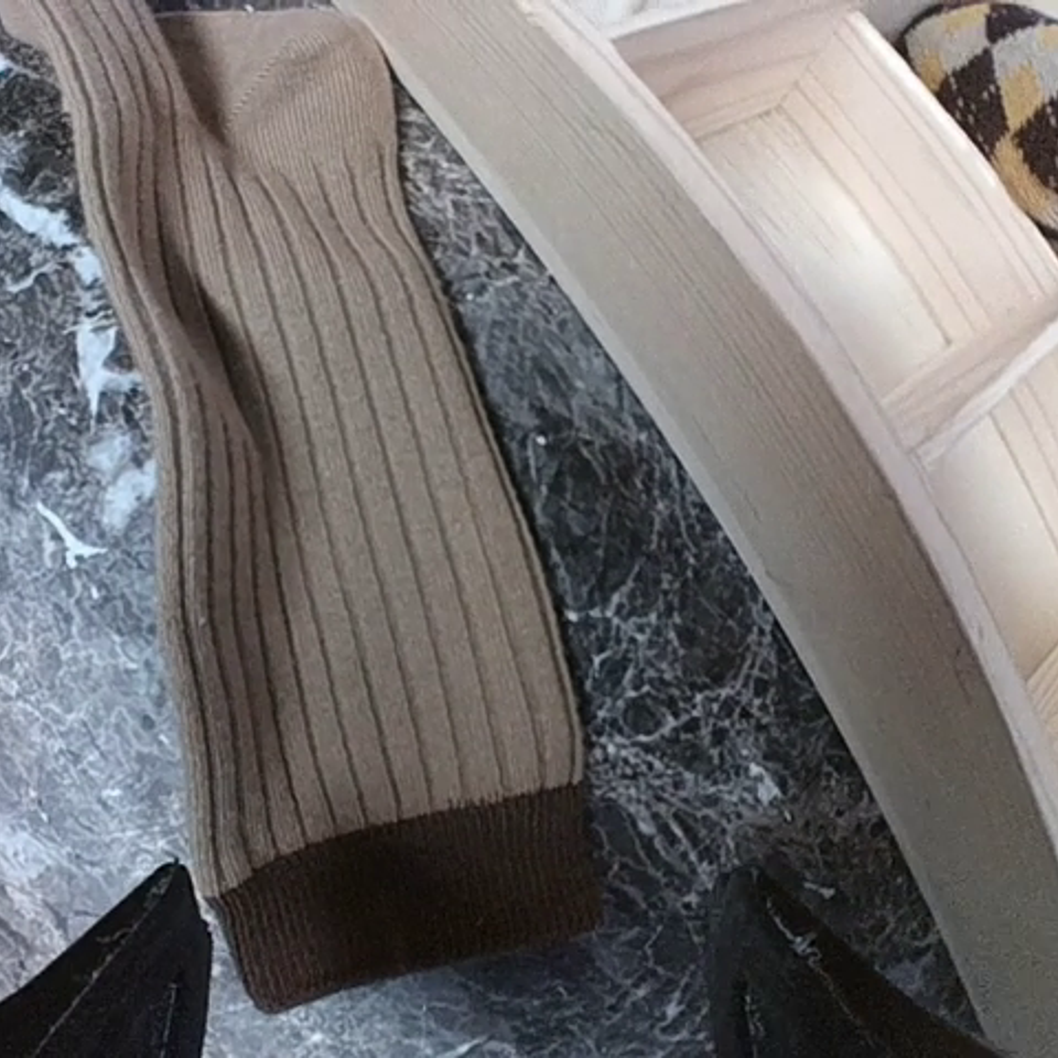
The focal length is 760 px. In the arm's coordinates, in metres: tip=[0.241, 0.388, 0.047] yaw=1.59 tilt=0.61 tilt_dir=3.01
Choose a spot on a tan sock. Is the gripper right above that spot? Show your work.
Tan sock: pixel (360, 640)
Where the gripper would land: (444, 853)
Gap right in the image ≈ -0.014 m
Gap up in the image ≈ 0.038 m
Image right, in the arm's axes = (cos(yaw), sin(yaw)) = (cos(1.59), sin(1.59)) = (-0.019, 1.000)
Image up, in the arm's axes = (-sin(yaw), cos(yaw)) = (-1.000, -0.019)
Move = gap right × image right + gap up × image up = -0.014 × (-0.019, 1.000) + 0.038 × (-1.000, -0.019) = (-0.038, -0.015) m
Goal = tip + move = (0.241, 0.388) + (-0.038, -0.015) = (0.203, 0.373) m
Length of the move = √((-0.038)² + (-0.015)²) = 0.041 m
Lined up (within 0.02 m)? 0.041 ≥ 0.02, so no
